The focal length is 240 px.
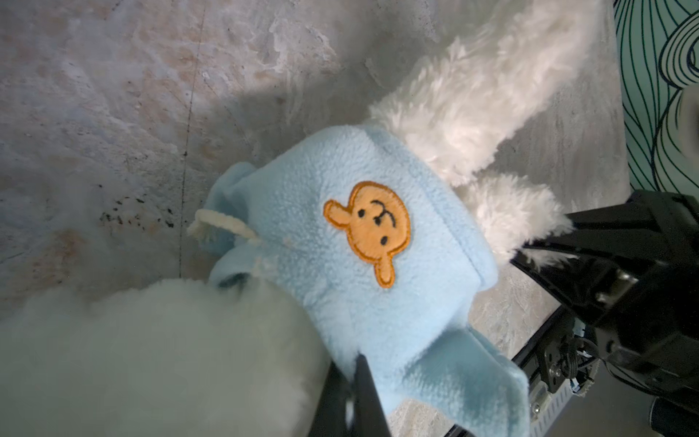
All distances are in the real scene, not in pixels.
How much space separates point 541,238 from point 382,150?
12.6 centimetres

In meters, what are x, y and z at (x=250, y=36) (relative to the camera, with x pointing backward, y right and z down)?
(-0.152, -0.058, -0.110)

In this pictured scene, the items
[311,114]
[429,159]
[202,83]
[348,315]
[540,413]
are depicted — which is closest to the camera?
[348,315]

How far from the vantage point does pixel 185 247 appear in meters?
0.143

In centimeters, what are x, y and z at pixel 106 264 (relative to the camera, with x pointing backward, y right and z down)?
(-12.8, -12.4, 1.9)

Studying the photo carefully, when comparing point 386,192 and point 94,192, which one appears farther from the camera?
point 94,192

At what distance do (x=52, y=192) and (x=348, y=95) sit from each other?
0.175 meters

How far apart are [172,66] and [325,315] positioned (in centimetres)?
15.2

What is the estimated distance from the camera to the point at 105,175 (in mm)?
126

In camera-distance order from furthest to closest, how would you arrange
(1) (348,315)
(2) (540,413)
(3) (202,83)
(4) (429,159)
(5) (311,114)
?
(2) (540,413)
(5) (311,114)
(3) (202,83)
(4) (429,159)
(1) (348,315)

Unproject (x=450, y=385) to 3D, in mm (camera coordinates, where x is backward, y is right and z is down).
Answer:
(-95, 41, 58)

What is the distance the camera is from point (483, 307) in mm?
264

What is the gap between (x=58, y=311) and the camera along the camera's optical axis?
0.395ft

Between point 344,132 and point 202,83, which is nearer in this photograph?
point 344,132

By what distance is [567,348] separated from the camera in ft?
1.081

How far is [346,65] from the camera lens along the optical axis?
0.595 ft

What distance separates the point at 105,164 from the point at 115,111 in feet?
0.085

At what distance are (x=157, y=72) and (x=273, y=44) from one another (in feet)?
0.227

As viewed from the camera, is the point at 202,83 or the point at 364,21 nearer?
the point at 202,83

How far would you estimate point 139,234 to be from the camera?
0.133 meters

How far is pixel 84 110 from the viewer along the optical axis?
122 mm

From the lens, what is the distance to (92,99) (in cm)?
12.3

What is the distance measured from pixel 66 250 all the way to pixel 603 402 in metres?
0.691
